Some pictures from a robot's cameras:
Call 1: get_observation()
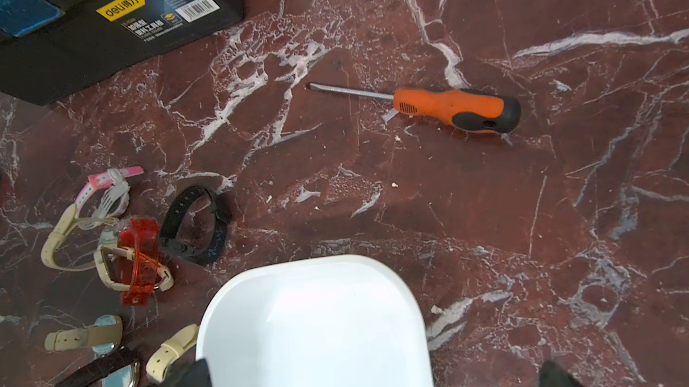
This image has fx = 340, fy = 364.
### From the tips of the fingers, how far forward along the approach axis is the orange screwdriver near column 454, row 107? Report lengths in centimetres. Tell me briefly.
About 20.2cm, forward only.

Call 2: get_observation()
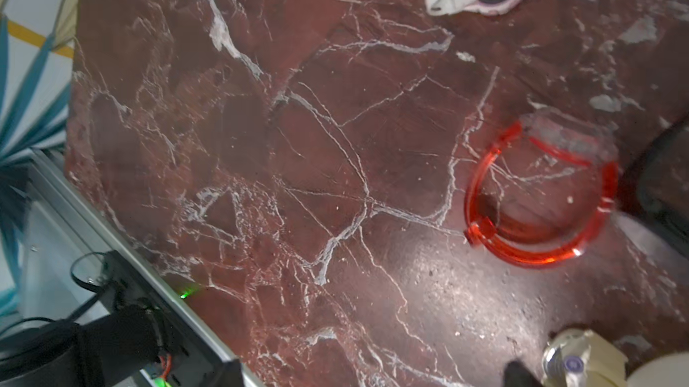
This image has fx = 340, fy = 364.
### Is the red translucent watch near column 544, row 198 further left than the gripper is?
no

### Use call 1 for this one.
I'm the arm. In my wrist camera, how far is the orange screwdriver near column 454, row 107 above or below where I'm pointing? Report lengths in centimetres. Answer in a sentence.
Shift 2.1cm up to line up.

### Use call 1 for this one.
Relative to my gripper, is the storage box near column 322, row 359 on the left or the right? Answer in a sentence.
I'm going with left.

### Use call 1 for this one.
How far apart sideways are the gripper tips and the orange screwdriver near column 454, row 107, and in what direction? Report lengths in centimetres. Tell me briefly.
Something like 6.8cm right.

